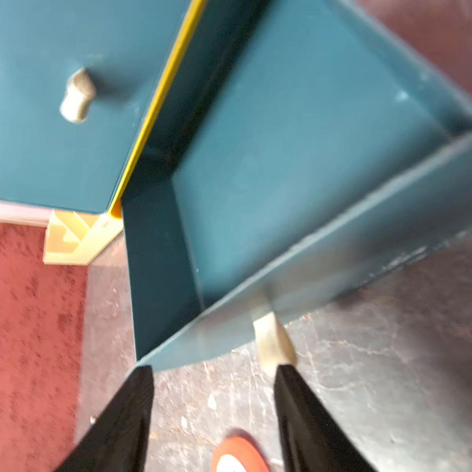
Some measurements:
What planar move lines the claw up with the white handle at (x=82, y=91), no forward motion? Use cm. Number only. Use signs: + is right and up. -> (-6.0, 8.7)
How much lateral travel brings the tool tip in line with the drawer at (x=58, y=163)? Use cm. Number only. Count right as positive. -> -9.4
Does the TCP fall short of the drawer at (x=58, y=163) after 4 cm along its heading? -> yes
If the end effector travels 13 cm straight along where it's pointed, does it stop short of the white handle at (x=82, y=91)? -> no
Along the tool's up/down axis, how far is the drawer at (x=58, y=163) from the gripper's pointing line? Use cm. Number only. Use signs: + is up. -> 5.0
